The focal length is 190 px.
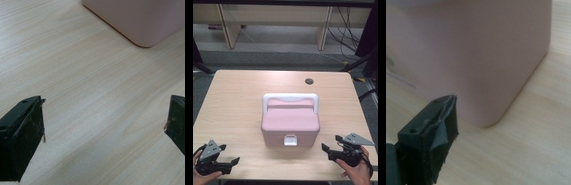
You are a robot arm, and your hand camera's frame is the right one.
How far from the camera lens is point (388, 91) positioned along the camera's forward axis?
260 millimetres

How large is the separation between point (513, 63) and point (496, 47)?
1.31 inches

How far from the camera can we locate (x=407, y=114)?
22.5 centimetres

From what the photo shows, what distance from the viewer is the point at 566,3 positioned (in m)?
0.301

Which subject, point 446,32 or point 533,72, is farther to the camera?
point 533,72

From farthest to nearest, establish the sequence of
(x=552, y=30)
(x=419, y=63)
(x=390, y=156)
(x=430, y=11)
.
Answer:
1. (x=552, y=30)
2. (x=419, y=63)
3. (x=430, y=11)
4. (x=390, y=156)

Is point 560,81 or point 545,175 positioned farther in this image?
point 560,81

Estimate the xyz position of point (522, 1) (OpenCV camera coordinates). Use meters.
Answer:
(0.034, -0.071, 0.148)

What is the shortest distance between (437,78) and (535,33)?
0.104 meters

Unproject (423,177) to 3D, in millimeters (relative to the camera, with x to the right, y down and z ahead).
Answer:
(-19, 29, 70)

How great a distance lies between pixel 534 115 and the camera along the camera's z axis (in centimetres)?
17.9

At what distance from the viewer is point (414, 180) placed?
71 millimetres

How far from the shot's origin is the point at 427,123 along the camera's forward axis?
75 millimetres

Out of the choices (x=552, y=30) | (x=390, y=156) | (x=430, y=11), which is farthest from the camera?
(x=552, y=30)

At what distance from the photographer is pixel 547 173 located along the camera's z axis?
5.64 inches

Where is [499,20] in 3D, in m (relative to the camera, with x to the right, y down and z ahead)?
(0.015, -0.050, 0.136)

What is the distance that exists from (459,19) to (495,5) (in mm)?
30

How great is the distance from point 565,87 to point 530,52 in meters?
0.051

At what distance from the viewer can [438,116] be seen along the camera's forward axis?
0.082m

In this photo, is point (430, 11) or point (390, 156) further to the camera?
point (430, 11)

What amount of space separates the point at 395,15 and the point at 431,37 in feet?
0.081

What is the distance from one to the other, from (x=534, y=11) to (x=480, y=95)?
9.3 centimetres

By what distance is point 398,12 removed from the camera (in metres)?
0.119
